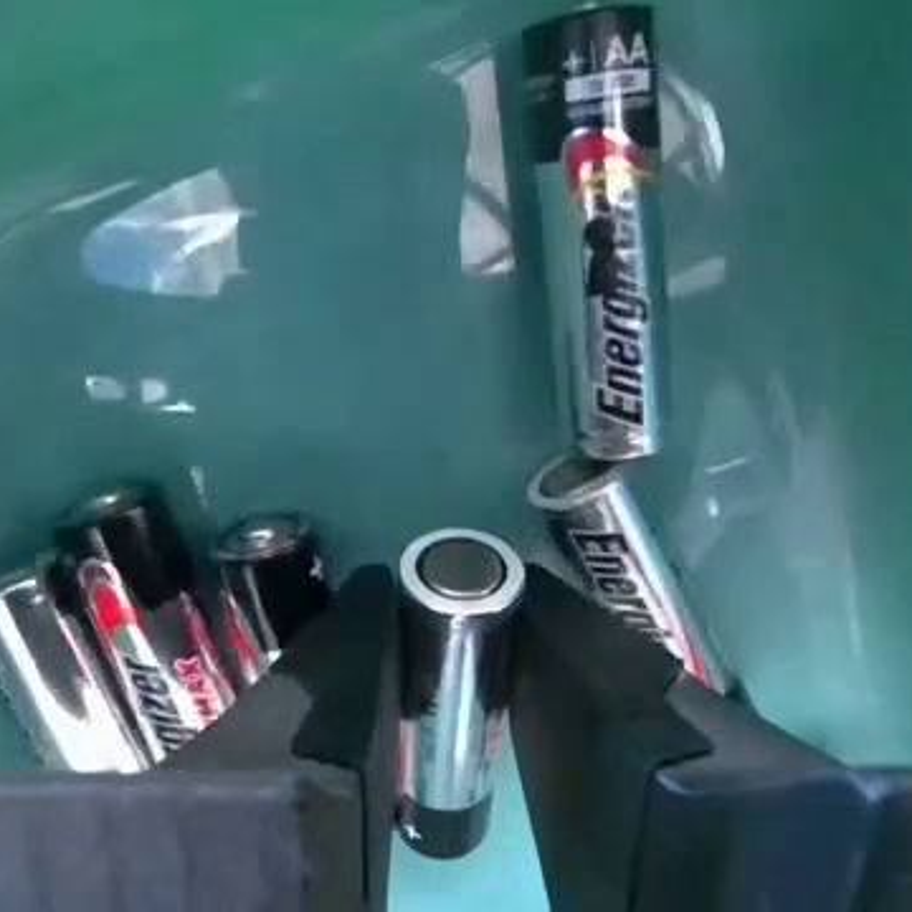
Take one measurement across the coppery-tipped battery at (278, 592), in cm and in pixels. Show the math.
True size ≈ 1.3 cm
Opposite edges: (223, 606), (324, 581)
Size in the image = √((324 − 223)² + (606 − 581)²) = 104 px
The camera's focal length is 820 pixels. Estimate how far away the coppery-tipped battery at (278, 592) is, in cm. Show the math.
Distance from the camera = focal length × true size ÷ size in the image = 820 × 1.3 ÷ 104 = 10.2 cm
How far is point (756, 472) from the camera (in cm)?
11.3
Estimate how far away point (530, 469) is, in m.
0.109
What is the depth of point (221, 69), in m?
0.092
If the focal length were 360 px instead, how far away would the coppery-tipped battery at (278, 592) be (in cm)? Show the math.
Distance from the camera = focal length × true size ÷ size in the image = 360 × 1.3 ÷ 104 = 4.5 cm
